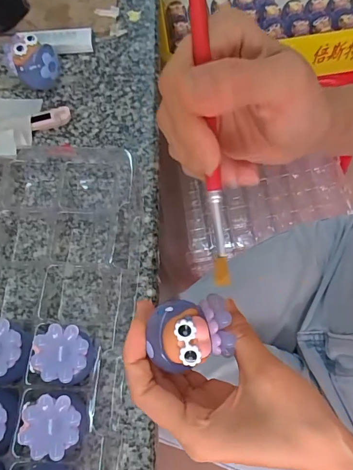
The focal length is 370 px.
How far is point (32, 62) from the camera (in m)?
0.350
